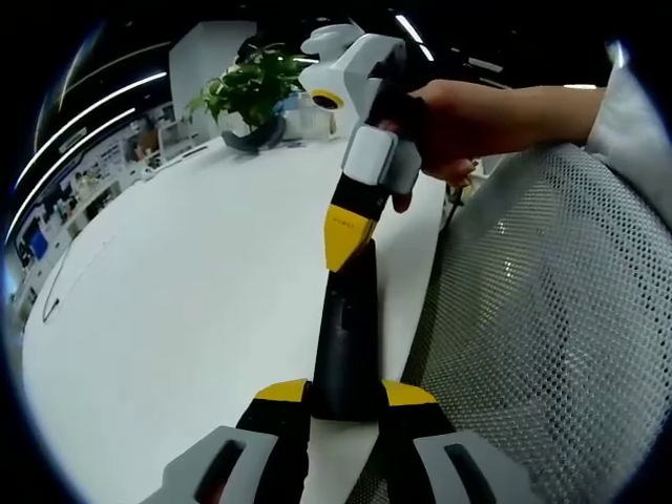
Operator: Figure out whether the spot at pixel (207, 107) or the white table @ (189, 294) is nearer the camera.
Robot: the white table @ (189, 294)
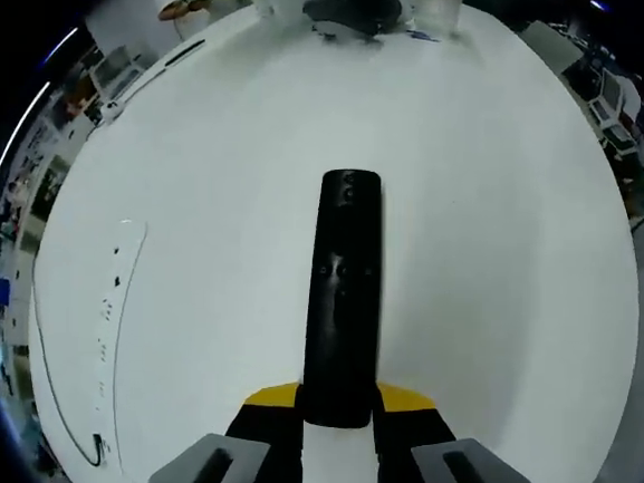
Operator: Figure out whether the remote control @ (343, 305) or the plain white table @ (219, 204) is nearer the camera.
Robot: the remote control
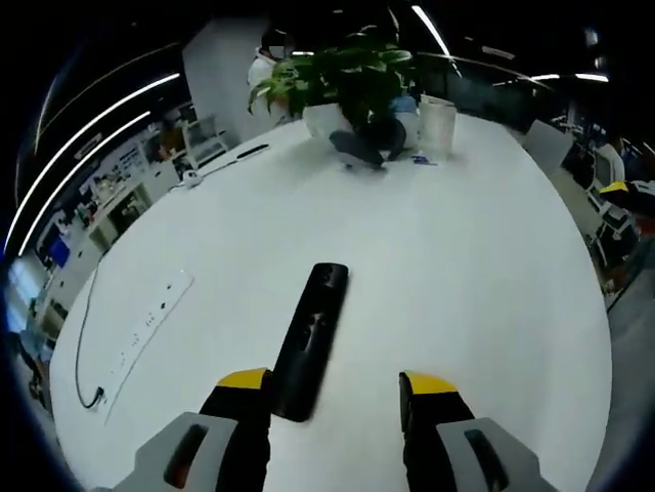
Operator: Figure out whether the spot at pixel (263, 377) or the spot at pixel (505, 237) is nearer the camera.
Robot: the spot at pixel (263, 377)
